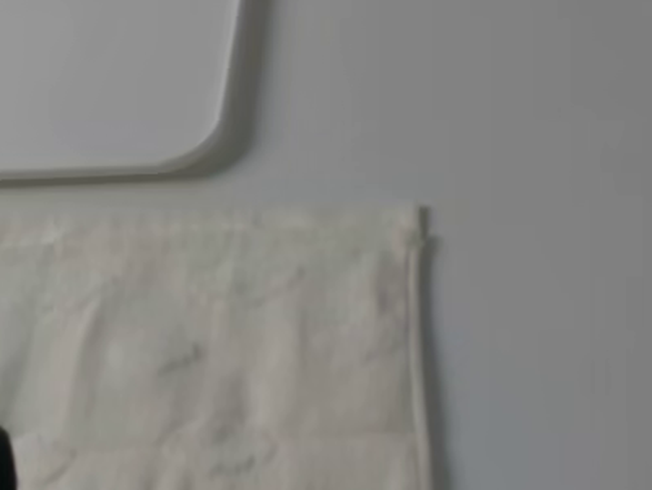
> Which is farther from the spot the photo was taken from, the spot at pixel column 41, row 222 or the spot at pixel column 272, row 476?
The spot at pixel column 41, row 222
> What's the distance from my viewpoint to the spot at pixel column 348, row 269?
Around 17.8in
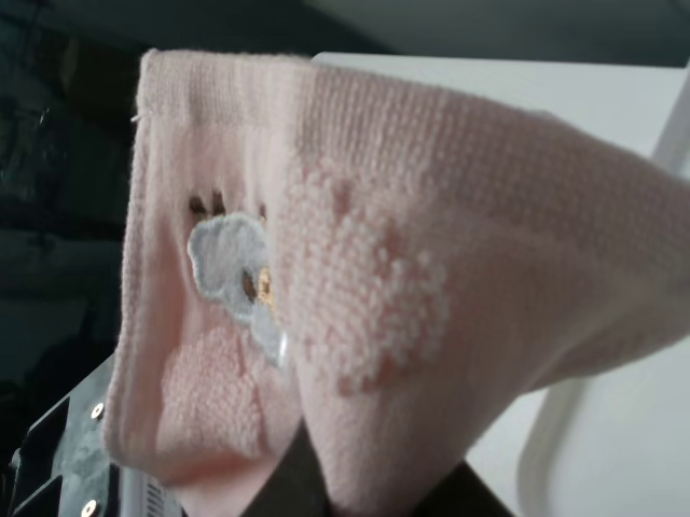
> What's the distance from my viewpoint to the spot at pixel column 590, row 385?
Around 12.3in
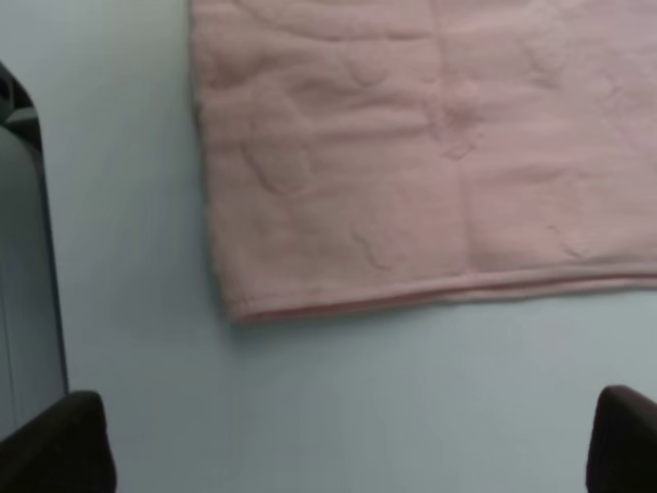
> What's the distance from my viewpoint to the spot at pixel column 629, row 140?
Around 10.6in
